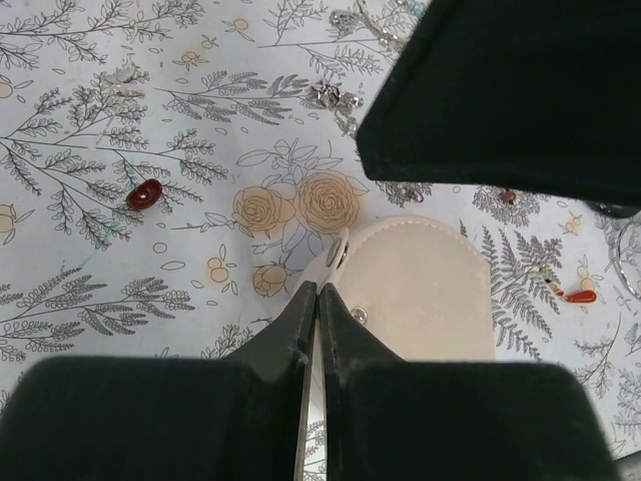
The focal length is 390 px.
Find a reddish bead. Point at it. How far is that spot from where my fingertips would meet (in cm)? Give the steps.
Where the fingertips would meet: pixel (312, 294), depth ≈ 14.9 cm
Reddish bead: pixel (147, 192), depth ≈ 19.3 cm
Ahead = object depth - fingertip depth = 19.3 - 14.9 = 4.4 cm
Right of the fingertips ≈ -8.3 cm
Down from the fingertips ≈ -4.5 cm
Straight-line distance = √(ahead² + right² + down²) = √(4.4² + (-8.3)² + (-4.5)²) = 10.4 cm
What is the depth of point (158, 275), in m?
0.191
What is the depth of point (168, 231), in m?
0.198
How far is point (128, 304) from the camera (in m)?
0.184
